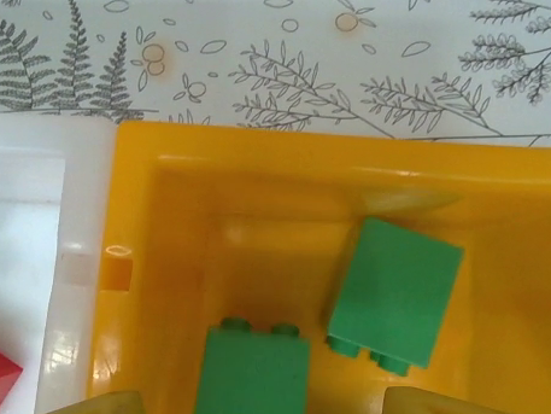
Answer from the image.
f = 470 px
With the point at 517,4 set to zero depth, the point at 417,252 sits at -5 cm.
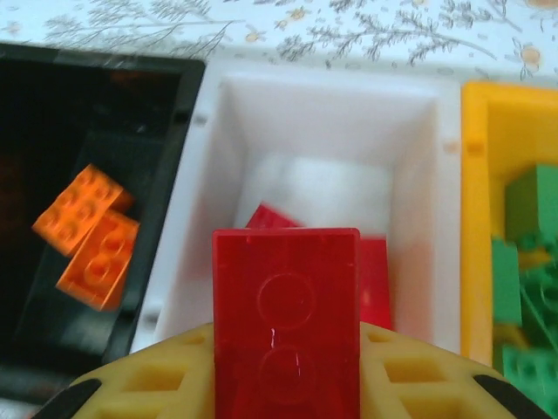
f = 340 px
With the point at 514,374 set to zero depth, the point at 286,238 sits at -8 cm.
